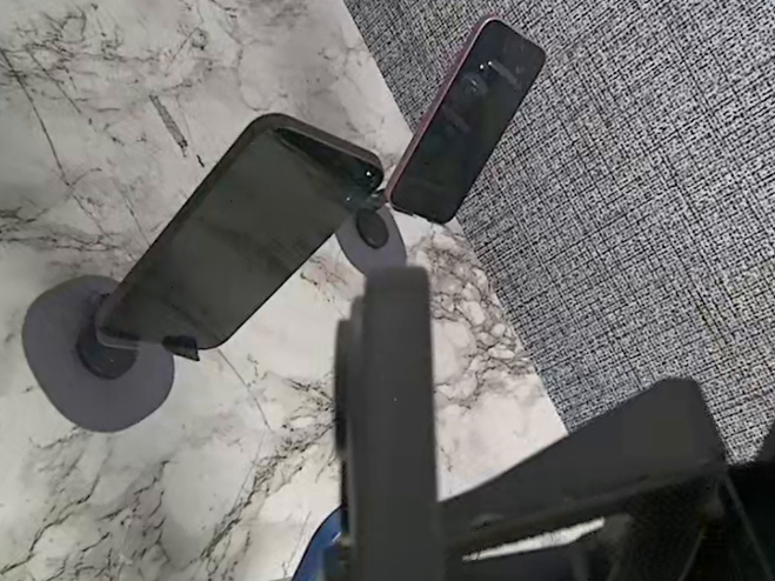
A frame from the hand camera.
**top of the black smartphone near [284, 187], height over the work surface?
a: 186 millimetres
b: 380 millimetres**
a

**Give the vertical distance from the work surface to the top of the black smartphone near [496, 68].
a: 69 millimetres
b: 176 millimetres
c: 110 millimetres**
b

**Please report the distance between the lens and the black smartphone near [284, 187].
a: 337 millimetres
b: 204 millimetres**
a

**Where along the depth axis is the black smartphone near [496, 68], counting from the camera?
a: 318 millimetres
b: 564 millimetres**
b

